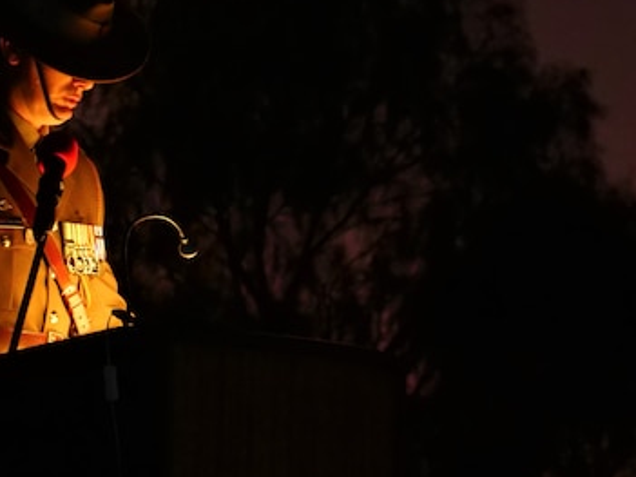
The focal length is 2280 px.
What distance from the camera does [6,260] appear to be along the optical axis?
4.82 meters

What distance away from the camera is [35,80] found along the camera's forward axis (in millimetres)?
5039

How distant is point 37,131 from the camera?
5.11 m

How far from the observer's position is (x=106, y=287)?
16.3 ft

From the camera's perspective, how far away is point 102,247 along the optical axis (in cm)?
493

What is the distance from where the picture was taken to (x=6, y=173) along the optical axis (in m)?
4.91

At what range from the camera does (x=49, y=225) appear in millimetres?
4501
